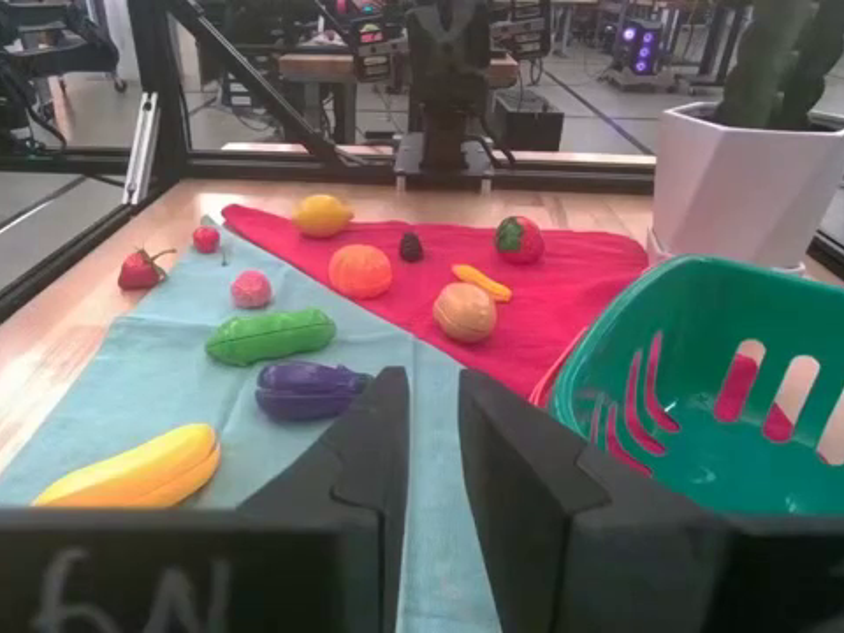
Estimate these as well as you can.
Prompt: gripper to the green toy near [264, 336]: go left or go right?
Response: Left for the green toy near [264, 336].

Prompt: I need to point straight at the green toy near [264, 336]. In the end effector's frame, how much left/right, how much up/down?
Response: The gripper should go 3.4in left and 3.7in down.

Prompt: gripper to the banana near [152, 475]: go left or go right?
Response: Left for the banana near [152, 475].

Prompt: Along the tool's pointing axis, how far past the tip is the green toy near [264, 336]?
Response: 10.3in or so.

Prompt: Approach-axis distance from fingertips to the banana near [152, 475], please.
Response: 5.1in.

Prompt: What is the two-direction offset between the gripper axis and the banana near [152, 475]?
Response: It's 4.6in left and 4.4in down in the gripper's frame.

